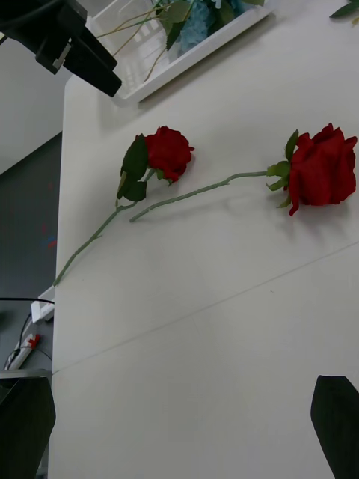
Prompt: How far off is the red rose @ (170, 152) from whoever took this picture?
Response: 41.6 cm from the camera.

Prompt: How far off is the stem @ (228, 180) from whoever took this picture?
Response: 37.2 cm from the camera.

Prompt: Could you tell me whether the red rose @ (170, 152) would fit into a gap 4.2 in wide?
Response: yes

